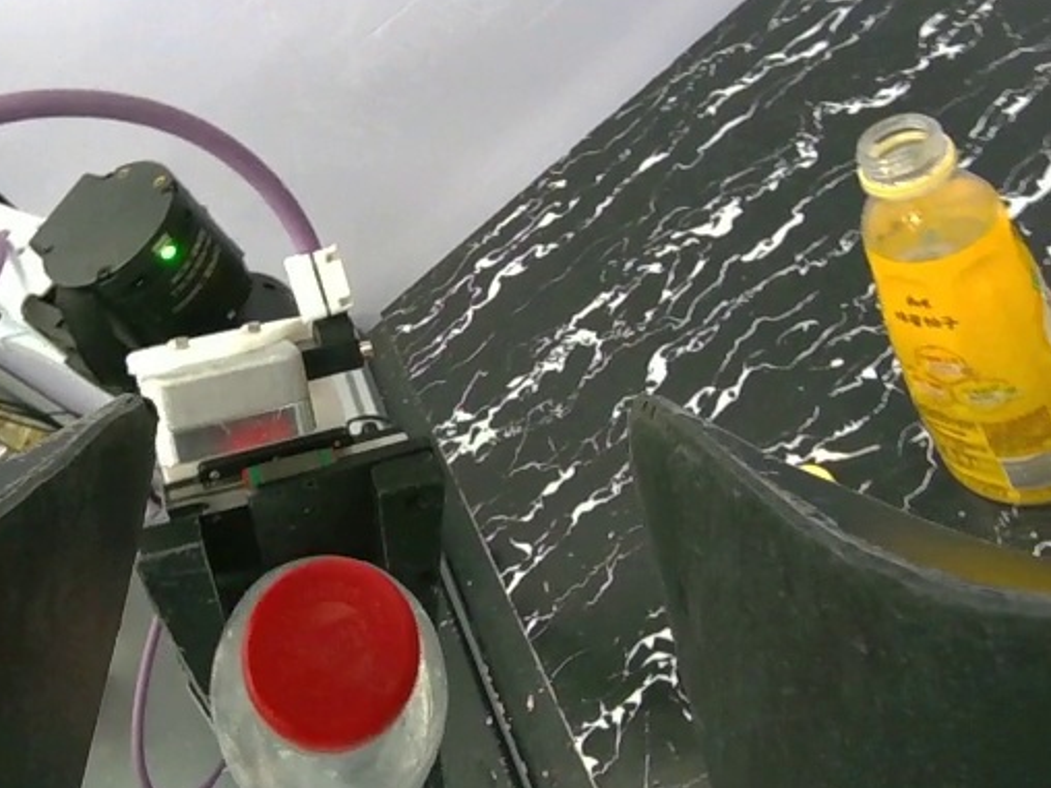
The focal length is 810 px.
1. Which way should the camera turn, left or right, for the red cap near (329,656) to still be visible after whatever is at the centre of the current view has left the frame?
Left
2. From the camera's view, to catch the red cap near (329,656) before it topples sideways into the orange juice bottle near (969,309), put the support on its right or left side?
Right
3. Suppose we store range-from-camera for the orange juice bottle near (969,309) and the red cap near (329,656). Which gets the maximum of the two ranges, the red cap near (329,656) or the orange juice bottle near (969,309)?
The orange juice bottle
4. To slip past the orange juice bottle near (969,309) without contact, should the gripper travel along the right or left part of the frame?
Left
